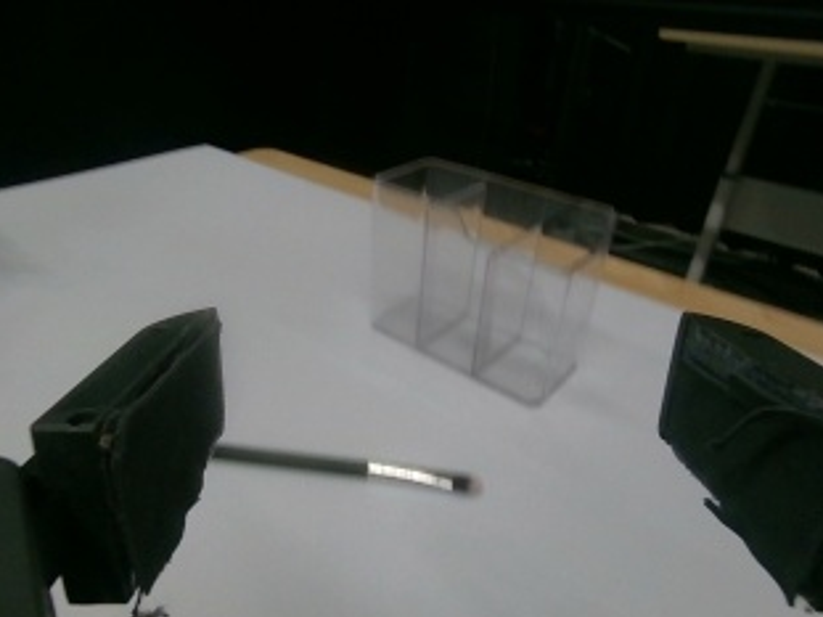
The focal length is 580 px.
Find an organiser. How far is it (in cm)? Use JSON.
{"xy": [493, 276], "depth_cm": 30.1}
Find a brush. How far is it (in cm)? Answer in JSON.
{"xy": [347, 467], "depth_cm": 27.9}
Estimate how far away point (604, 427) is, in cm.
30.9
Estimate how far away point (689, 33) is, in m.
0.958
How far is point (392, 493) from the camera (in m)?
0.267
